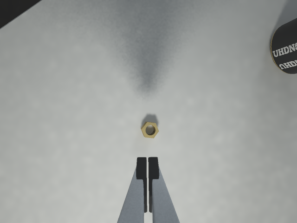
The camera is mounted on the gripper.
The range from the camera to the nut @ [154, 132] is 17.3 centimetres.
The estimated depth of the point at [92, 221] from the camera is 16.6 centimetres.
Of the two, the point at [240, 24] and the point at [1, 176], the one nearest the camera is the point at [1, 176].
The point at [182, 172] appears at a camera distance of 18.7 centimetres.
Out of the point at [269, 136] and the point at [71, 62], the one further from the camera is the point at [269, 136].
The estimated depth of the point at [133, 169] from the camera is 17.4 centimetres.
